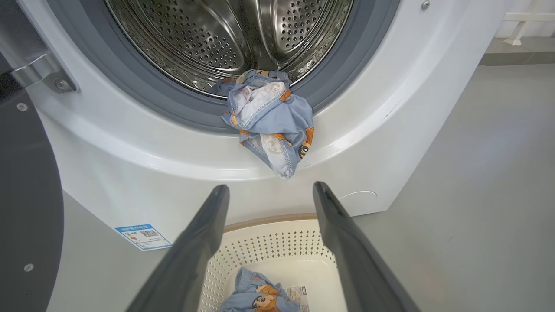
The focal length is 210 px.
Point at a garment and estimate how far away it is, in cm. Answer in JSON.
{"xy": [269, 113], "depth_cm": 24.6}
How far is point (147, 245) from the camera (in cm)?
43.8
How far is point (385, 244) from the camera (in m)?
0.452
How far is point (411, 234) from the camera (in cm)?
46.3
